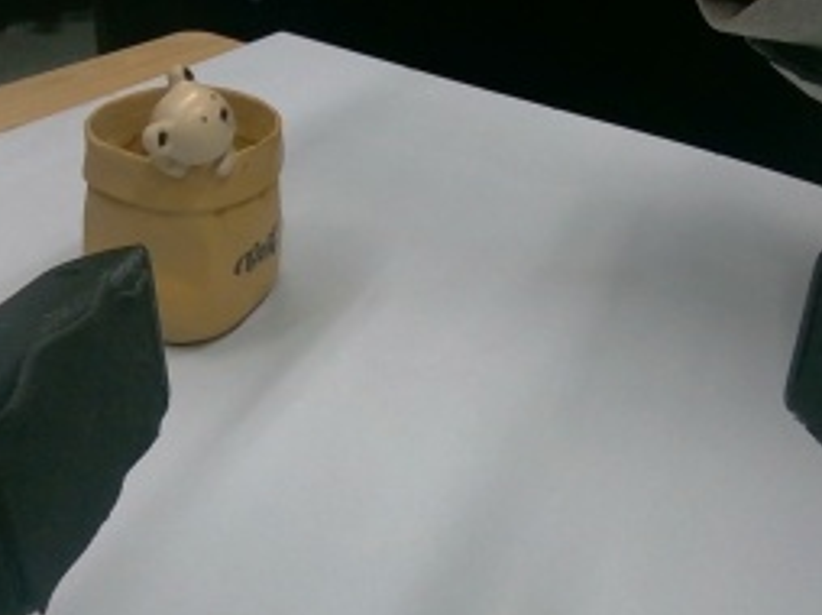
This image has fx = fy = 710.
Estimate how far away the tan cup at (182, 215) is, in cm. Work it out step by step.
Physical size ≈ 7.2 cm
Opposite edges: (85, 215), (279, 215)
Apparent size = 279 − 85 = 194 px
Distance = focal length × physical size ÷ apparent size = 710 × 7.2 ÷ 194 = 26.4 cm
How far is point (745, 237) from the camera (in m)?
0.433
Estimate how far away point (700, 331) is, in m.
0.343
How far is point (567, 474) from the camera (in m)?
0.256
